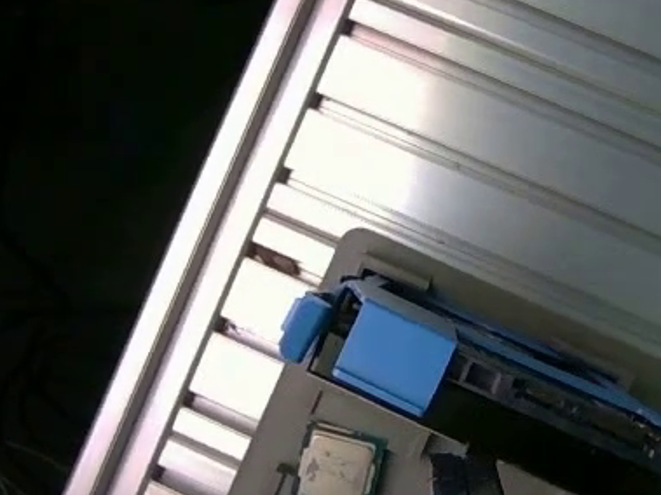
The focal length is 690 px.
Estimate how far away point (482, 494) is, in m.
0.136
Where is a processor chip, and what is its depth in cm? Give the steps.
Position in the image: (340, 461)
Edges: (300, 459), (376, 478)
Apparent size = √((376 − 300)² + (478 − 459)²) = 78 px
Actual size ≈ 3.6 cm
Distance from the camera = focal length × actual size ÷ apparent size = 690 × 3.6 ÷ 78 = 31.8 cm
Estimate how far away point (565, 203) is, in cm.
33.2
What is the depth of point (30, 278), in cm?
114.0
